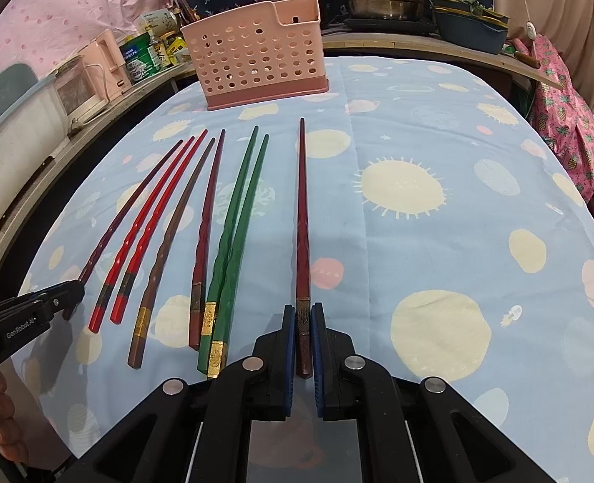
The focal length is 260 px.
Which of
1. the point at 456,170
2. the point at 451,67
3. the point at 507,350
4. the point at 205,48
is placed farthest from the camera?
the point at 451,67

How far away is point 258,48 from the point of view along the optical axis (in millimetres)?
263

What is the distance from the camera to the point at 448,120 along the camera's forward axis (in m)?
0.228

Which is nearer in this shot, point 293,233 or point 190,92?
point 293,233

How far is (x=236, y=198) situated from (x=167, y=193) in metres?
0.079

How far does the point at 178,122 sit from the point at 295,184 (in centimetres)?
26.6

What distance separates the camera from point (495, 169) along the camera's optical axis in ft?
0.565

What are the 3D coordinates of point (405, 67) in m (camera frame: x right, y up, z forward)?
(0.196, 0.323, 0.365)

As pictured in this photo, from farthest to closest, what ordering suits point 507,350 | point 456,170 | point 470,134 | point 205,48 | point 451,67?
point 451,67, point 205,48, point 470,134, point 456,170, point 507,350

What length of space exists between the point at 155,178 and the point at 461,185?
28.9 centimetres

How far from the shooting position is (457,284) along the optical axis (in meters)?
0.121

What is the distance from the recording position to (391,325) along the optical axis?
4.61 inches

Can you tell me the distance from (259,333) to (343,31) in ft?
2.793

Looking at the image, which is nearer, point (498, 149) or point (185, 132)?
point (498, 149)

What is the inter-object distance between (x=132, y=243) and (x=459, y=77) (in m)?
0.542

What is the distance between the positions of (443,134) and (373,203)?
5.11 inches

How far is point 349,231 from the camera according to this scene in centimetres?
15.7

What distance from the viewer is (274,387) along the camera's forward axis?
0.064 metres

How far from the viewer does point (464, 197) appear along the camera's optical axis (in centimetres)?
15.8

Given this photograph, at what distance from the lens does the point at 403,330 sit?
114 mm

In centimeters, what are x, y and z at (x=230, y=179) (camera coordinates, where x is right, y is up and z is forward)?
(-5.7, 5.3, 21.2)

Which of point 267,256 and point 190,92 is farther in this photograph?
point 190,92

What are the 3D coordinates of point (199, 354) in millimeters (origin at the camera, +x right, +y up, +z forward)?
(-52, -59, 120)
